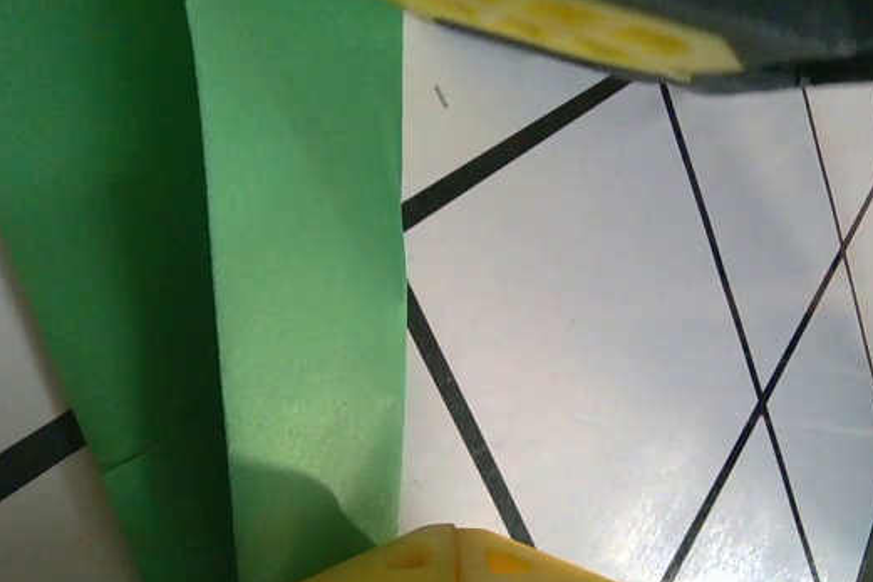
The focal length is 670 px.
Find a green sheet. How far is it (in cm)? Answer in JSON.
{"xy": [51, 24], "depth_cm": 6.8}
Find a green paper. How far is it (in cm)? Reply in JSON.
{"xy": [297, 51], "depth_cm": 8.2}
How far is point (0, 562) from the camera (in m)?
0.063
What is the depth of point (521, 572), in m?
0.077
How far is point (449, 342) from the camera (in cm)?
10.6
